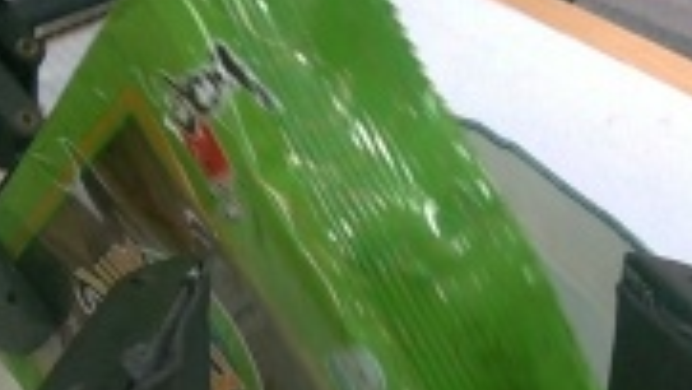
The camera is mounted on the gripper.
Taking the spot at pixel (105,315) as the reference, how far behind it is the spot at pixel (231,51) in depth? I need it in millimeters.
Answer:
53 mm
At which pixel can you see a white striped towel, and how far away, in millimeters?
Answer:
This photo doesn't show any white striped towel.
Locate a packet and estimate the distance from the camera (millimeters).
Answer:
(338,254), 129 mm
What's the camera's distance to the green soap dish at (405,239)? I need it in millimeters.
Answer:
I don't see a green soap dish.
